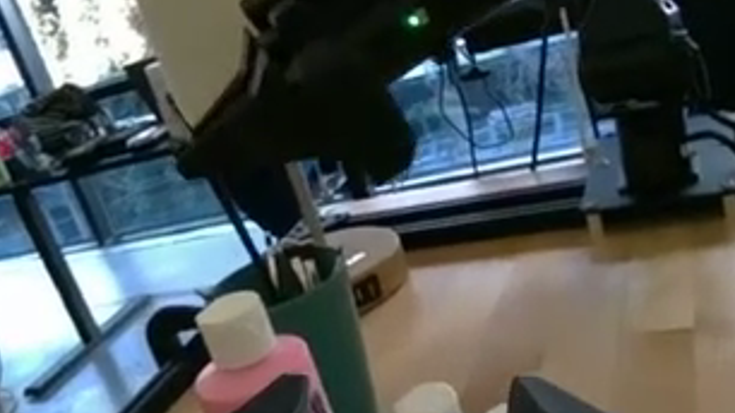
(1) Which would the camera see as farther away: the point at (267, 90) or the point at (459, 277)?
Solution: The point at (459, 277).
(2) Looking at this photo, is the point at (123, 246) farther from the camera than the point at (580, 303)?
Solution: Yes.
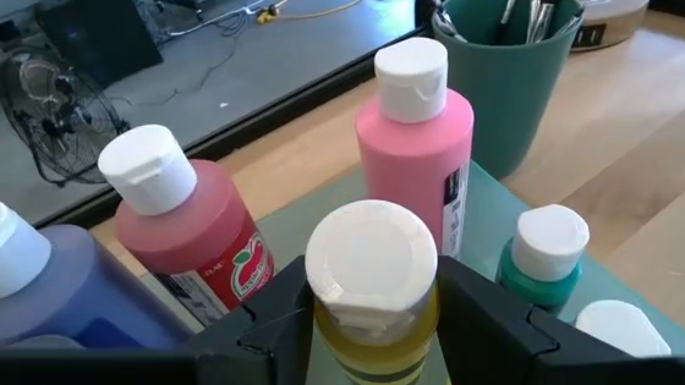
(3) Which would the camera see as farther away: the point at (149, 60) or the point at (508, 86)?
Solution: The point at (149, 60).
(4) Looking at this photo, is the point at (604, 183) farther from the camera than the point at (152, 111)?
Solution: No.
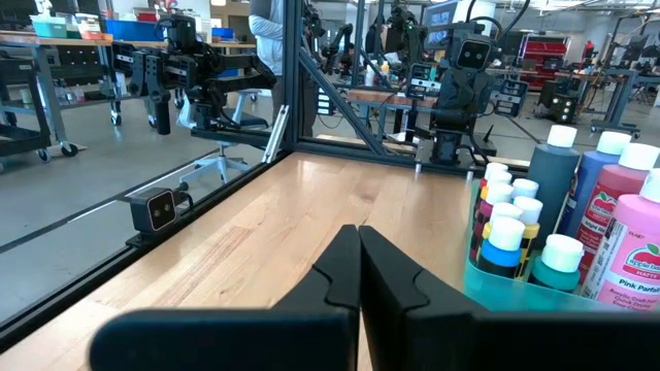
(5) Which would the camera see as farther away: the point at (465, 163) or the point at (30, 206)?
Solution: The point at (30, 206).
(6) Looking at this photo, is the point at (547, 61) farther from the camera than the point at (160, 211)?
Solution: Yes.
